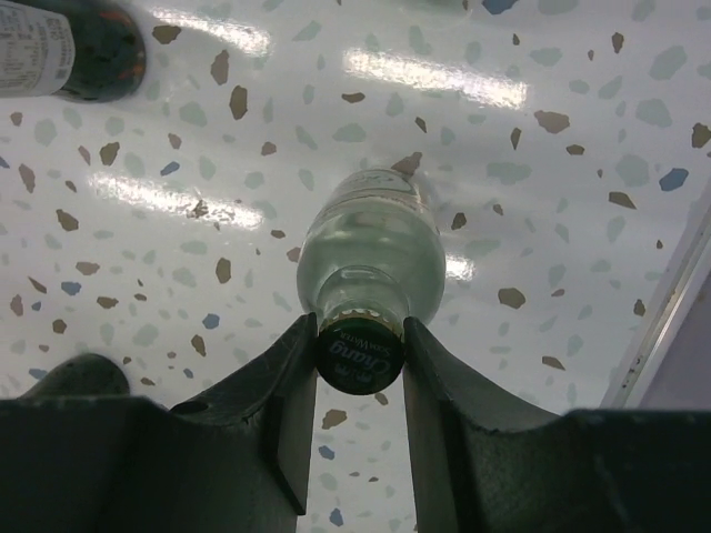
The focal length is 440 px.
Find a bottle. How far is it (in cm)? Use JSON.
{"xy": [371, 271], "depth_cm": 15.5}
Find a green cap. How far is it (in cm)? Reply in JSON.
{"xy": [359, 352], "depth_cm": 12.9}
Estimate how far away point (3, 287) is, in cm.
36.1
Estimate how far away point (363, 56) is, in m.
0.261
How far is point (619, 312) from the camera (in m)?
0.292
